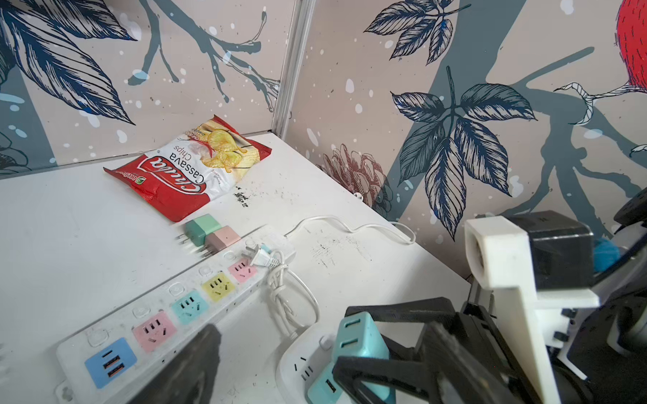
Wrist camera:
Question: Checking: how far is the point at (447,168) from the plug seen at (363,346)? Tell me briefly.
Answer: About 52.5 cm apart.

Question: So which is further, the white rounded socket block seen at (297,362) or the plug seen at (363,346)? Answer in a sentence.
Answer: The white rounded socket block is farther.

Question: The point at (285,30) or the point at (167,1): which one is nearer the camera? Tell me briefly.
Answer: the point at (167,1)

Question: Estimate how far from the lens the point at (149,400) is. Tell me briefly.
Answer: 6.2 cm, roughly.

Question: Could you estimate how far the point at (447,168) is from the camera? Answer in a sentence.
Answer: It's 57.7 cm away.

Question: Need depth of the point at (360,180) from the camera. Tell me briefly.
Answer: About 74.4 cm.

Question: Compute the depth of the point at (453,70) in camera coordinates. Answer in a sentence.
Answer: The depth is 50.0 cm.

